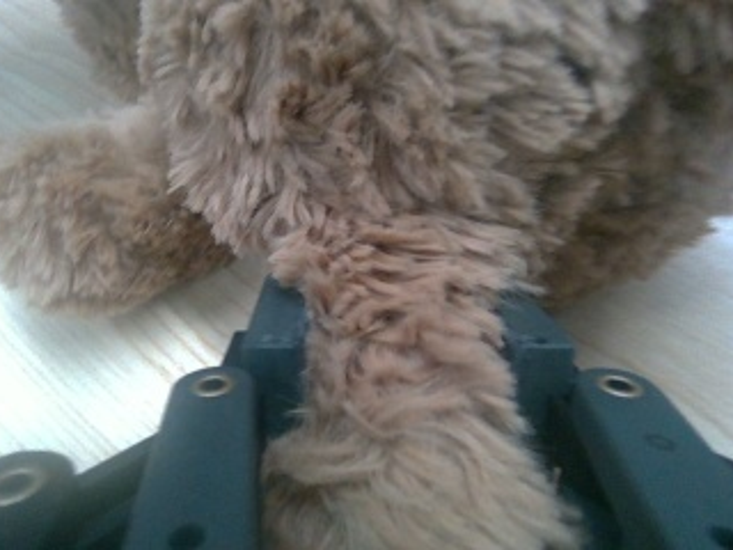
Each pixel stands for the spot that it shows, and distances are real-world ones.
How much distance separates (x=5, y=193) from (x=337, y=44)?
0.098 metres

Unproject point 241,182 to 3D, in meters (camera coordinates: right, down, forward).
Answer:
(-0.021, -0.015, 0.082)

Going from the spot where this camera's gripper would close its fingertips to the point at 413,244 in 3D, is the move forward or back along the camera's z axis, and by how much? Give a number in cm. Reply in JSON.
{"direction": "back", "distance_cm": 3.3}

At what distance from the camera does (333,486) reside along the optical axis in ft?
0.214

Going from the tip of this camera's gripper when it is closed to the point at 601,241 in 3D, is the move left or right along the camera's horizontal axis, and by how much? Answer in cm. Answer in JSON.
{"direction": "right", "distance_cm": 4.4}

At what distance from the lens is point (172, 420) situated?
0.063 meters

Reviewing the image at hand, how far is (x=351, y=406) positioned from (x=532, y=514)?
26 millimetres

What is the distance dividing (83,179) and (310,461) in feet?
0.317

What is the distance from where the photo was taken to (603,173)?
0.290 feet

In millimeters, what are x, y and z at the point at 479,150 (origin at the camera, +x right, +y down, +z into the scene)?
(17, -19, 77)

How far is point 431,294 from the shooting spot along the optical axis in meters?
0.077

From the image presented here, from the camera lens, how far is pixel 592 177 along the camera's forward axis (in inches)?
3.43

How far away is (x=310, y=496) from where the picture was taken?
6.6 cm

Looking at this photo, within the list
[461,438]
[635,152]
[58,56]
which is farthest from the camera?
[58,56]

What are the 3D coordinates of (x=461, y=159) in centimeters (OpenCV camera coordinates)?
(1.5, -1.8, 7.8)

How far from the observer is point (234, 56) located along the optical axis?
0.075 metres

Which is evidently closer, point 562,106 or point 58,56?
point 562,106

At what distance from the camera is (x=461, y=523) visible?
0.197 ft

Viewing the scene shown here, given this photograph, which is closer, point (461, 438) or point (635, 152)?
point (461, 438)

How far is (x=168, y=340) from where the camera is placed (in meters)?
0.146

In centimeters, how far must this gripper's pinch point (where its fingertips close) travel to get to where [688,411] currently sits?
8.3

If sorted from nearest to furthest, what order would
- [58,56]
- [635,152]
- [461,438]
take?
1. [461,438]
2. [635,152]
3. [58,56]

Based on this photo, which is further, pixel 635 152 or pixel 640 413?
pixel 635 152

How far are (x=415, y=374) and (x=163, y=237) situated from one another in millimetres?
90

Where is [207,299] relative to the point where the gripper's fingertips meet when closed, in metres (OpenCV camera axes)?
(-0.054, 0.001, 0.042)

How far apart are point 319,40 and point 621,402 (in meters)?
0.066

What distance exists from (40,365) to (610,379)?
15.4cm
